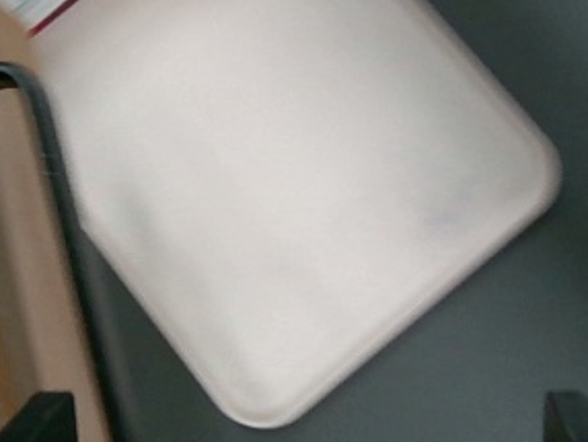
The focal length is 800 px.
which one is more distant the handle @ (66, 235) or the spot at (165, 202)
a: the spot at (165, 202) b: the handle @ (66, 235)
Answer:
a
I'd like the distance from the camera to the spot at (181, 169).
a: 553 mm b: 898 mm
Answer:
a
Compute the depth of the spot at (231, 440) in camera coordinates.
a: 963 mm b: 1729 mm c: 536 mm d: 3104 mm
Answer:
c
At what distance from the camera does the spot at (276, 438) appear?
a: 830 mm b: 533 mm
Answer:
b
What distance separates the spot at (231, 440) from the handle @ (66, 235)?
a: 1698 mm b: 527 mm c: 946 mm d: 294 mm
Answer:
d
